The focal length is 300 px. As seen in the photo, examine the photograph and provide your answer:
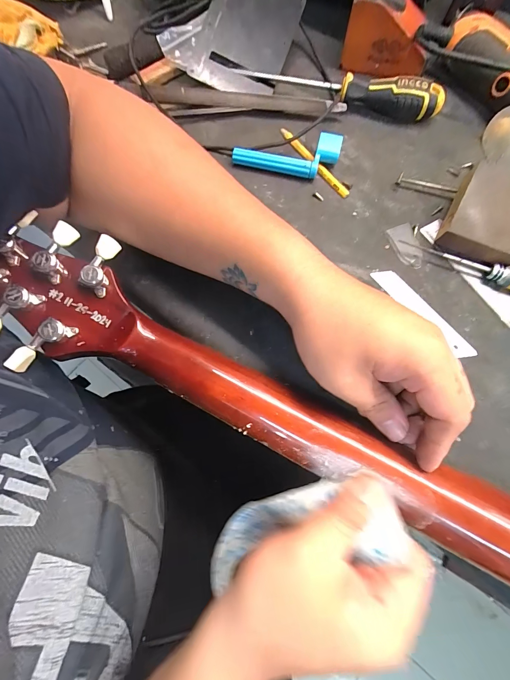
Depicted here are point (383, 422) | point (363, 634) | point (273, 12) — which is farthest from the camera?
point (273, 12)

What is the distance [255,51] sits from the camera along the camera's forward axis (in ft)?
1.112

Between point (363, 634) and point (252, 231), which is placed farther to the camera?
point (252, 231)

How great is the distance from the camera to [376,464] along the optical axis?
0.205 meters

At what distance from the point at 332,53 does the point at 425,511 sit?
520 millimetres

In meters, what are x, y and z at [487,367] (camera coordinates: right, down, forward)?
(0.191, 0.022, 0.246)

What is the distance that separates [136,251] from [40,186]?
3.09 inches

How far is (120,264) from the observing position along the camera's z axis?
271 mm

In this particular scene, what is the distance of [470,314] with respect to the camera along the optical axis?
26.3 centimetres

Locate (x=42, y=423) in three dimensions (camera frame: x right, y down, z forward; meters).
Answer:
(-0.144, 0.056, 0.203)

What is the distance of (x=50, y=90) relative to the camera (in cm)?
21.1

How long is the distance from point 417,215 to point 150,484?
1.257ft

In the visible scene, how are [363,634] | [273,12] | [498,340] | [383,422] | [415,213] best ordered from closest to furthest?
[363,634] < [383,422] < [498,340] < [415,213] < [273,12]

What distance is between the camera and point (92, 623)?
22.0cm

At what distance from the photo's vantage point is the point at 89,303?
0.776 ft

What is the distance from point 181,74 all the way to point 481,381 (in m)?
0.453

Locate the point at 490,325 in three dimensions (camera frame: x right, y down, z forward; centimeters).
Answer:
(20.3, -1.2, 25.9)

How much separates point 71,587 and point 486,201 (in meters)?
0.438

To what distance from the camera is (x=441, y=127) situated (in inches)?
12.88

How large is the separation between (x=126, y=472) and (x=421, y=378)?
0.269 metres

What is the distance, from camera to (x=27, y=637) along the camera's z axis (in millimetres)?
192

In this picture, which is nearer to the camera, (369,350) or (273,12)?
(369,350)

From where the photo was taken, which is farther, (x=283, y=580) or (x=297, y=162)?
(x=297, y=162)
